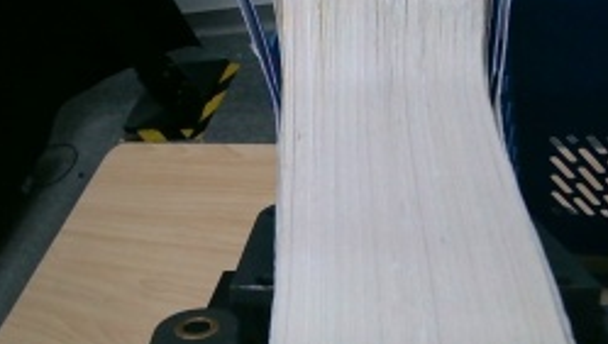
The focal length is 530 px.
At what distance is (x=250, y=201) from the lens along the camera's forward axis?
562 mm

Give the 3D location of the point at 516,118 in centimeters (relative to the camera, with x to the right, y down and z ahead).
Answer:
(11.8, -3.0, 28.8)

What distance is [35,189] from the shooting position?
5.956ft

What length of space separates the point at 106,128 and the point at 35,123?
23.9 centimetres

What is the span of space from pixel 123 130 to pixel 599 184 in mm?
1708

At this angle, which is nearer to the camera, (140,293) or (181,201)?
(140,293)

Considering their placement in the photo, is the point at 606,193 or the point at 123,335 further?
the point at 123,335

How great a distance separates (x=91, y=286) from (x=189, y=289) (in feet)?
0.418

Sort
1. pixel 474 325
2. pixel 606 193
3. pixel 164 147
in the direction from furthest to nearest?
pixel 164 147, pixel 606 193, pixel 474 325

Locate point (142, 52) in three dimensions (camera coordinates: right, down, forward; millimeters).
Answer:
(-474, -353, 1634)

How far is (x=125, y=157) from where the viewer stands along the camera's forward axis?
69.4 centimetres

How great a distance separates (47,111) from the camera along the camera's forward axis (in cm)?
170.2

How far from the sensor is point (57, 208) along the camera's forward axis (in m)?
1.714

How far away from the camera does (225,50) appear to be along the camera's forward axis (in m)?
1.874

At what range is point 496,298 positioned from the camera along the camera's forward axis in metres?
0.072

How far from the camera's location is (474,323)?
2.76 inches

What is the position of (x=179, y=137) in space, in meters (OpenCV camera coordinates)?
(-0.389, -0.106, 1.718)

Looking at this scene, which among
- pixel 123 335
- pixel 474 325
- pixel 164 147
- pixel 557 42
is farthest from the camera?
pixel 164 147

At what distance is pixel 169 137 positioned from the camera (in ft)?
5.754

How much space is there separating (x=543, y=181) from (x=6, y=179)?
1.666 metres

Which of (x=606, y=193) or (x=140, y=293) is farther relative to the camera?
(x=140, y=293)

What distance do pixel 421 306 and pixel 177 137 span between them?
5.614 feet

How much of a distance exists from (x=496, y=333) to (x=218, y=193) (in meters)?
0.532
